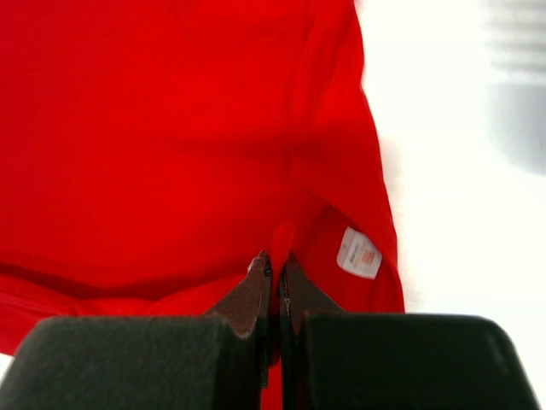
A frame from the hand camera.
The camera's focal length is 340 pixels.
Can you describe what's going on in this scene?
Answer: A gripper with black fingers is pinching a bit of bright red cloth at the bottom of the view. The cloth fills much of the picture and has a small white tag on it, and it lies on a bright white surface. Part of a blurry grey object or shadow shows at the upper right.
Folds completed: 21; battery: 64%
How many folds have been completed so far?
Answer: So far, 21 folds have been completed.
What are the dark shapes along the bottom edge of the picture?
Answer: The gripper's black fingers
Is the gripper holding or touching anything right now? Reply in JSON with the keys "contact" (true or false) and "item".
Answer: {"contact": true, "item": "red fabric"}
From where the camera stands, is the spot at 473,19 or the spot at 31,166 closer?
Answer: The spot at 473,19.
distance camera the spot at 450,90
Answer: 19.1 cm.
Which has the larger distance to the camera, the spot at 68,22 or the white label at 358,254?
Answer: The spot at 68,22.
